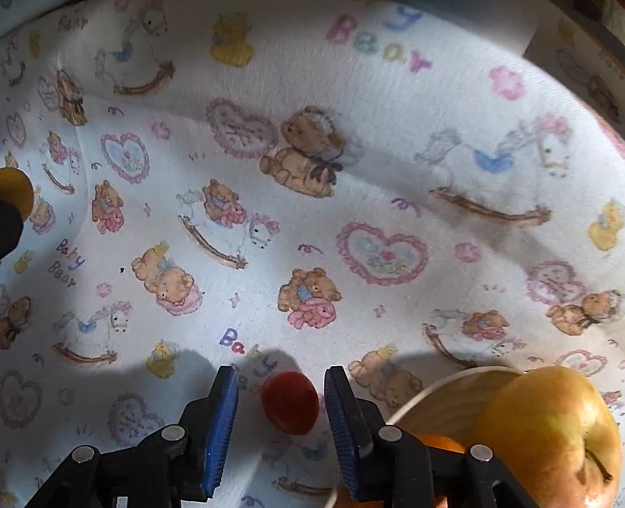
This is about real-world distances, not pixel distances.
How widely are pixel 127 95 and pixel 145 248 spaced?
0.09m

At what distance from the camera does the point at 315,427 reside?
12.2 cm

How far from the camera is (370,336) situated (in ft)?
0.47

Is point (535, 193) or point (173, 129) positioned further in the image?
point (173, 129)

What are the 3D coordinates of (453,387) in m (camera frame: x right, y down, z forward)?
(0.065, 0.057, 0.119)

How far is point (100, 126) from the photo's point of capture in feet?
0.38

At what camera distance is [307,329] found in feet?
0.48

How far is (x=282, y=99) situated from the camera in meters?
0.09

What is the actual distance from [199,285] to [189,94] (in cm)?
9.5

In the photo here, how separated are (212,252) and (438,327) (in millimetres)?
116

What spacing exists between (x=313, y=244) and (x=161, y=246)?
86mm

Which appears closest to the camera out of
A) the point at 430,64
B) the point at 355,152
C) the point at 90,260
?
the point at 430,64

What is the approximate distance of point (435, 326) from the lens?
134mm

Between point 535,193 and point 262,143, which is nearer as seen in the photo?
point 535,193

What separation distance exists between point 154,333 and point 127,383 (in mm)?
29

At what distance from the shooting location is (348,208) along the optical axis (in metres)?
0.11

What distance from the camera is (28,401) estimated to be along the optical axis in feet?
0.30

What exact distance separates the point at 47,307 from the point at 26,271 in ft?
0.13

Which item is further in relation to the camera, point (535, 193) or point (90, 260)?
point (90, 260)

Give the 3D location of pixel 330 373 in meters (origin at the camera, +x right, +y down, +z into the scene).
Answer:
(0.007, 0.043, 0.106)

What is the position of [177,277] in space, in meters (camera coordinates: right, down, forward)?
(-0.071, 0.011, 0.152)

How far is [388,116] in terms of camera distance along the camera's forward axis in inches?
3.09

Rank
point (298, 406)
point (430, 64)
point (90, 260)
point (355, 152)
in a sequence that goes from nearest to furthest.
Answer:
1. point (430, 64)
2. point (355, 152)
3. point (298, 406)
4. point (90, 260)
